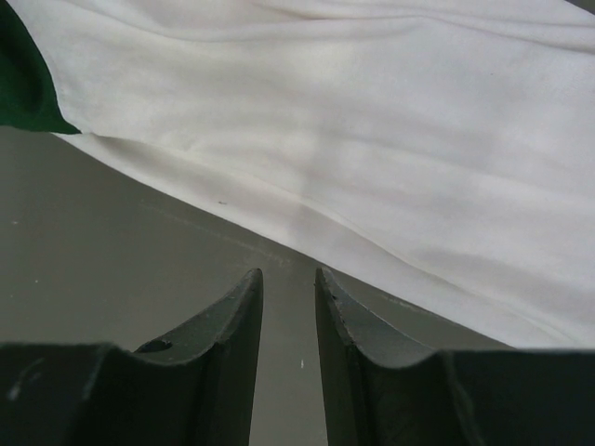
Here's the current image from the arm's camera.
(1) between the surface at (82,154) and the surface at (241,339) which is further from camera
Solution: the surface at (82,154)
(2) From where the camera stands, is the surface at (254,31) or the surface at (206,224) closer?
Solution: the surface at (254,31)
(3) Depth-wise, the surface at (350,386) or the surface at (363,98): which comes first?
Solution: the surface at (350,386)
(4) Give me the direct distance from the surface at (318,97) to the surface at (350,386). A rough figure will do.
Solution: 14 cm
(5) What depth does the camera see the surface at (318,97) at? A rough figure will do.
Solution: 17 cm
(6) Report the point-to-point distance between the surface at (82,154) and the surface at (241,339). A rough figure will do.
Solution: 19 cm
